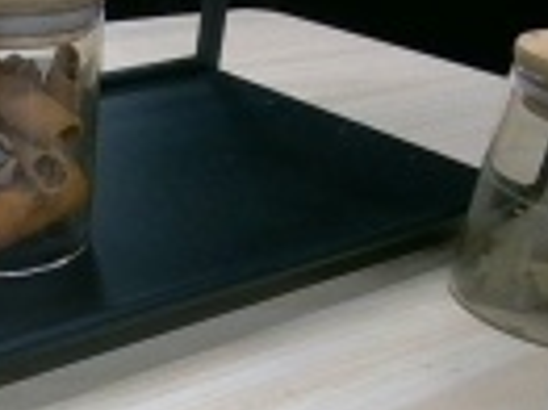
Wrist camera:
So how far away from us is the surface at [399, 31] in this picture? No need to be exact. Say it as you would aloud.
one hundred thirty-eight centimetres
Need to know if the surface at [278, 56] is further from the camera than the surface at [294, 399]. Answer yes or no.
yes
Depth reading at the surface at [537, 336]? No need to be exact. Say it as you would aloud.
thirty-two centimetres
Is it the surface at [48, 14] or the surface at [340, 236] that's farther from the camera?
the surface at [340, 236]
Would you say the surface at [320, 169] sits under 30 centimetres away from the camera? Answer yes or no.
no
